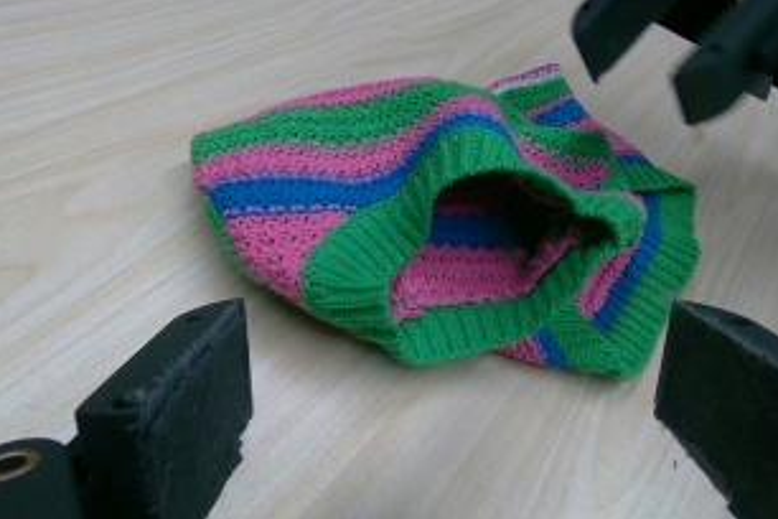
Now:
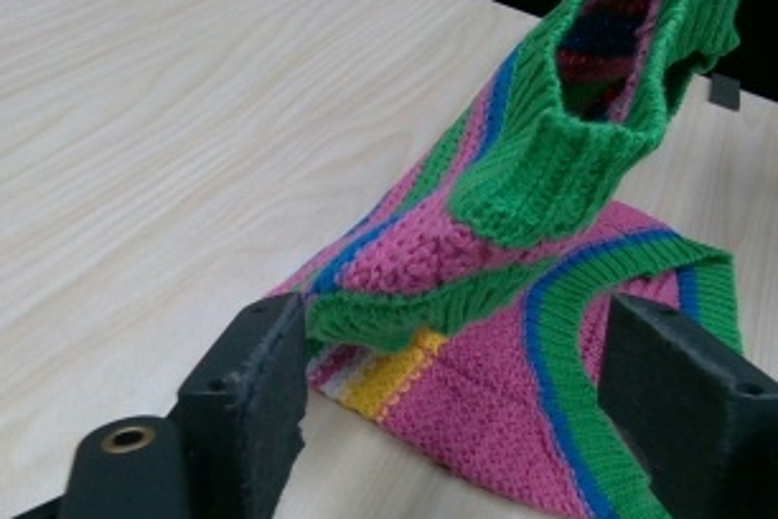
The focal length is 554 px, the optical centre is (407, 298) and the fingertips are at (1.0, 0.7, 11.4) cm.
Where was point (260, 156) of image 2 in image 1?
[314, 40]
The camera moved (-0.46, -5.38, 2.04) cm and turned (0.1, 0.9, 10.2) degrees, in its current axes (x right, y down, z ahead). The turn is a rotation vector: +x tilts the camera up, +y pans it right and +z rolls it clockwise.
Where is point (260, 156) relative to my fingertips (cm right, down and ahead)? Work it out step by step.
Same point in image 1: (314, 40)
Lens distortion: small
Without the rotation = (314, 40) rotated by (-0.1, -0.9, -10.2) degrees = (261, 62)
Parallax in y = 62 - 156 = -94 px
Pixels from centre = 62 - 298 = -236 px
Depth = (focal length · move down - pixels from centre · move ahead) / parallax = (554 · (-5.38) - (-236) · 2.04) / (-94) = (-2980.52 - (-481.44)) / (-94) = -2499.08 / (-94) = 26.6 cm
Right of the camera = (x - centre x) · depth / focal length = (260 - 407) · 26.6 / 554 = -7.1 cm
Down from the camera = (y - centre y) · depth / focal length = (156 - 298) · 26.6 / 554 = -6.8 cm
Offset = (right, down, depth) - fingertips = (-7.1, -6.8, 26.6) - (1.0, 0.7, 11.4) = (-8.1, -7.5, 15.2) cm
Between the fingers? no
